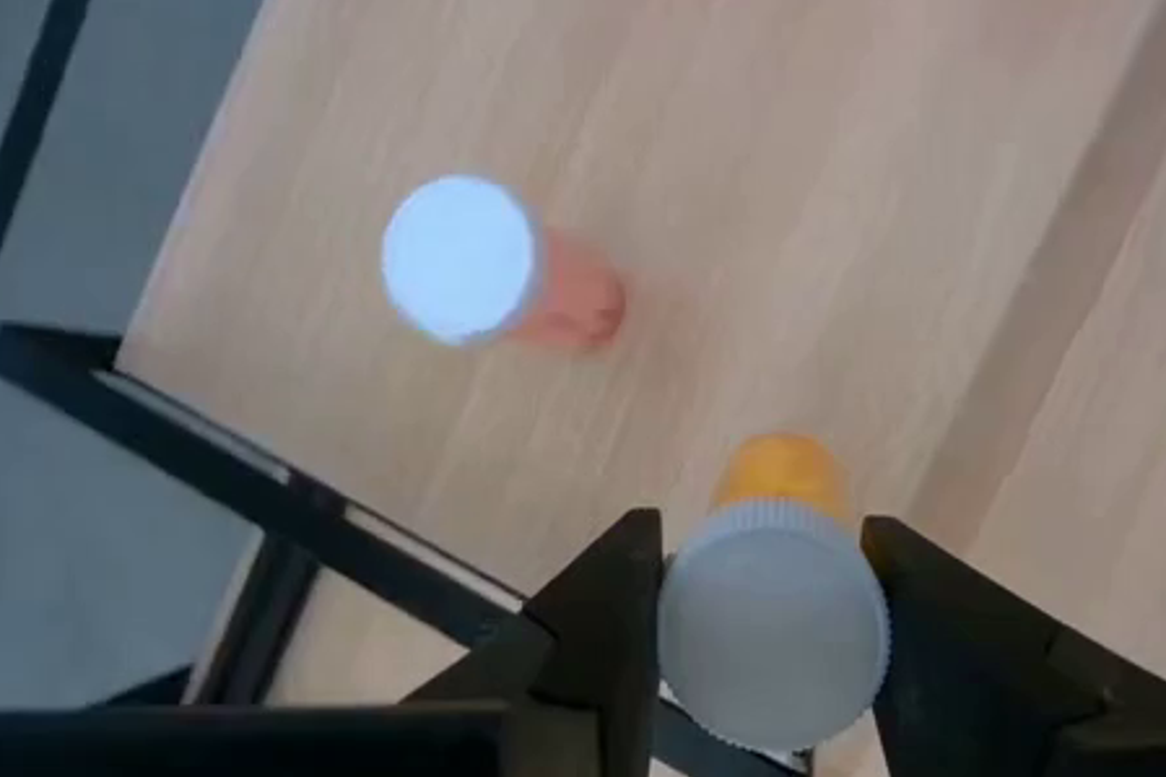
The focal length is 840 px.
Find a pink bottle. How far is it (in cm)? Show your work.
Pixel: (489, 276)
Edge pixels: (501, 336), (507, 190)
Span in the image = √((507 − 501)² + (336 − 190)²) = 146 px
Actual span ≈ 2.3 cm
Depth = focal length × actual span / span in the image = 840 × 2.3 / 146 = 13.2 cm
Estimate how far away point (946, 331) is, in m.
0.187
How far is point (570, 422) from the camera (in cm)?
20.3
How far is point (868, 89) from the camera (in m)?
0.191
